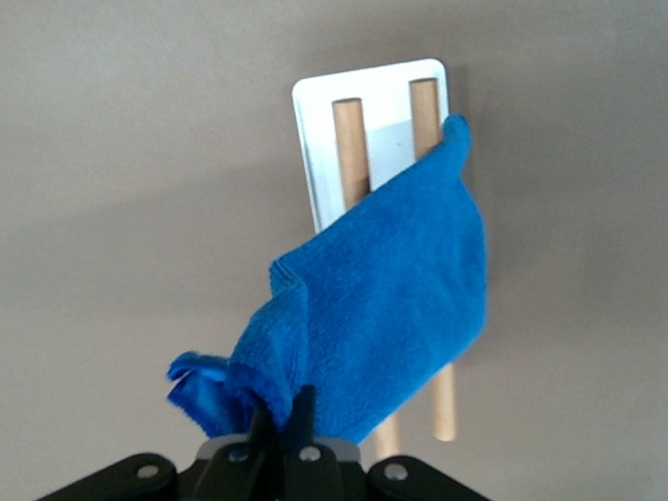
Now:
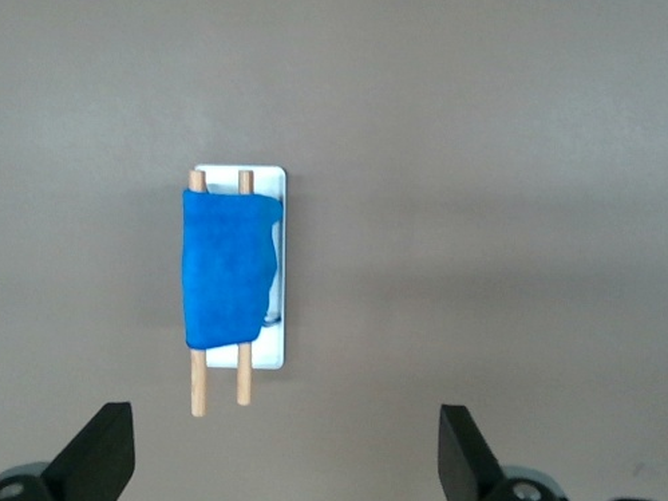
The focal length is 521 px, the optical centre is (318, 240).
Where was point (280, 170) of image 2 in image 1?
[436, 64]
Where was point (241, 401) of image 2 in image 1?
[444, 435]
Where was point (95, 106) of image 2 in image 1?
[109, 9]
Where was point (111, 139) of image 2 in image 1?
[148, 62]
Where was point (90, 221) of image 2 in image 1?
[146, 196]
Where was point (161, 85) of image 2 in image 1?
out of view
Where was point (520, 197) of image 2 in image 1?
out of view
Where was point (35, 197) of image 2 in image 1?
[56, 175]
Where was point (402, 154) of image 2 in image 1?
out of view
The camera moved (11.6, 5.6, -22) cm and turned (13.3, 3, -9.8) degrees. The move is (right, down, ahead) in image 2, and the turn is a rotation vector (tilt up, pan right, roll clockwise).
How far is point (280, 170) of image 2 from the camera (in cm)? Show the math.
In image 1: (436, 64)
Lens distortion: small
With the camera's turn undone = (436, 64) rotated by (-13.3, -3, 9.8) degrees = (420, 210)
Disparity in x = 420 - 280 = 140 px
Pixels from centre = 420 - 318 = 102 px
Depth = (focal length · move right - pixels from centre · move ahead) / disparity = (521 · 11.6 - 102 · (-22)) / 140 = (6043.6 - (-2244)) / 140 = 8287.6 / 140 = 59.2 cm
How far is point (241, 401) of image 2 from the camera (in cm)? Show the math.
In image 1: (444, 435)
Lens distortion: small
With the camera's turn undone = (444, 435) rotated by (-13.3, -3, 9.8) degrees = (380, 605)
Disparity in y = 605 - 401 = 204 px
Pixels from centre = 605 - 240 = 365 px
Depth = (focal length · move down - pixels from centre · move ahead) / disparity = (521 · 5.6 - 365 · (-22)) / 204 = (2917.6 - (-8030)) / 204 = 10947.6 / 204 = 53.7 cm
